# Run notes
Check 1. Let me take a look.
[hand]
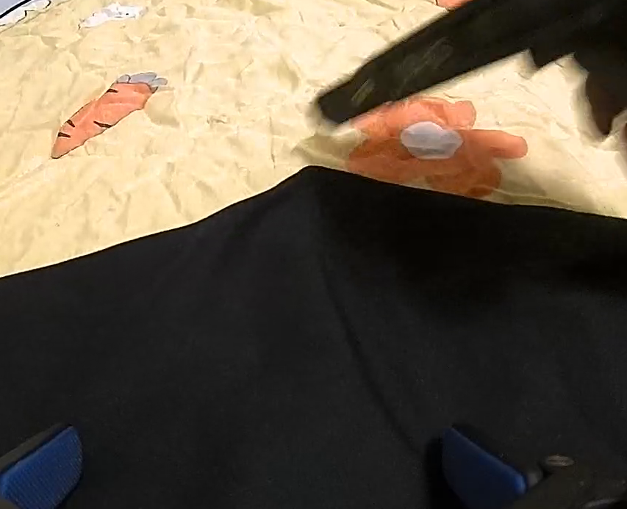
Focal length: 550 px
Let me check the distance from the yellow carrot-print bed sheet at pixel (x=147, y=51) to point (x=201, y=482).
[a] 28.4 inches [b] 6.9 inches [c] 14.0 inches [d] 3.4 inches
[c] 14.0 inches
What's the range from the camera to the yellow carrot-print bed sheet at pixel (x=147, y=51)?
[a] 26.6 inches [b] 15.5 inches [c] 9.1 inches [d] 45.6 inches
[b] 15.5 inches
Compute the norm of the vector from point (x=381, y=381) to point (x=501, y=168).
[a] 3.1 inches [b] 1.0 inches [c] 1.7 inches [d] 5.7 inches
[d] 5.7 inches
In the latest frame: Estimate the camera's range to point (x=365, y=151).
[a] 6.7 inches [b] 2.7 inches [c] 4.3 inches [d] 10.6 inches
[d] 10.6 inches
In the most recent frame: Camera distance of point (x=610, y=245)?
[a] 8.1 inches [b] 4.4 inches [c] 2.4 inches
[a] 8.1 inches
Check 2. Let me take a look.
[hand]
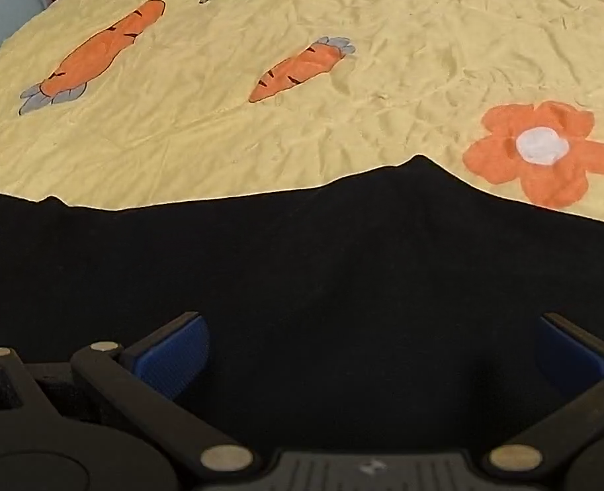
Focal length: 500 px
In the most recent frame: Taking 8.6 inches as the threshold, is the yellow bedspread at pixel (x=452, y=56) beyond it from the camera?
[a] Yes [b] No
[a] Yes
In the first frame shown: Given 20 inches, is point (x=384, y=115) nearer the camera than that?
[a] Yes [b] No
[a] Yes
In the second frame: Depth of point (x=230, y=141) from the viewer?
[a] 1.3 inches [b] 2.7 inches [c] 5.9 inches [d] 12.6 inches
[d] 12.6 inches
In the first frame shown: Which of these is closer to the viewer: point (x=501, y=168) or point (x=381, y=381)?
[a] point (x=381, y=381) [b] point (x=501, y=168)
[a] point (x=381, y=381)
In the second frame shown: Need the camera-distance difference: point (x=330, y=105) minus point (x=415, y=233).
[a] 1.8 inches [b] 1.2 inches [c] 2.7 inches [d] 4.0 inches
[d] 4.0 inches
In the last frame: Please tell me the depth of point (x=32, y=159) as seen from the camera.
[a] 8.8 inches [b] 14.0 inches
[b] 14.0 inches
